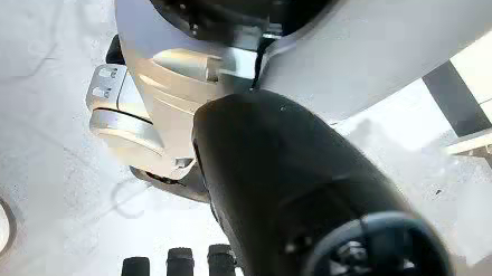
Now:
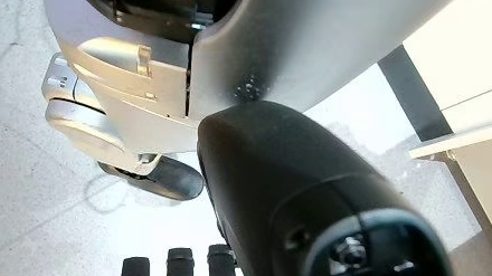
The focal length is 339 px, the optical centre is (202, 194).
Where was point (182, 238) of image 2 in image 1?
hidden
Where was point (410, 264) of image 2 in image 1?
on the gripper
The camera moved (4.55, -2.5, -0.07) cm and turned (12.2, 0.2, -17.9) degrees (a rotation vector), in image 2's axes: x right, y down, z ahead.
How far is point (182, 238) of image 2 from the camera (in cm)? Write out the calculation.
Match in image 1: hidden, so can't triangulate
Estimated depth ≈ 74.9 cm
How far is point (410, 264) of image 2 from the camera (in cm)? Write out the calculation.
Match in image 1: it moves with the camera, so can't triangulate
Estimated depth ≈ 5.1 cm
